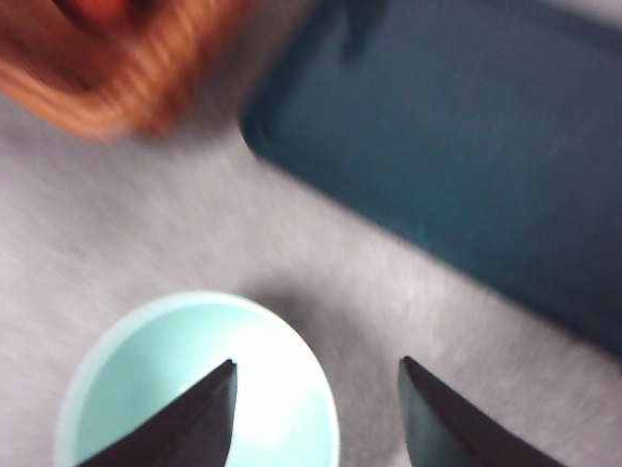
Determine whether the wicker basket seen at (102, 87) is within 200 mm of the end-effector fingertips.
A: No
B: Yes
A
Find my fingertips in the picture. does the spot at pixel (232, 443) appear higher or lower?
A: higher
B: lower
B
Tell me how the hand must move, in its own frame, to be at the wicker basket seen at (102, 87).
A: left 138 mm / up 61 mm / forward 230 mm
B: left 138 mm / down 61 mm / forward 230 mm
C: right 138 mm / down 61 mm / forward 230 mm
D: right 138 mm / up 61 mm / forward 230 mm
A
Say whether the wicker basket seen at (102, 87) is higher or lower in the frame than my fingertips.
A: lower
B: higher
B
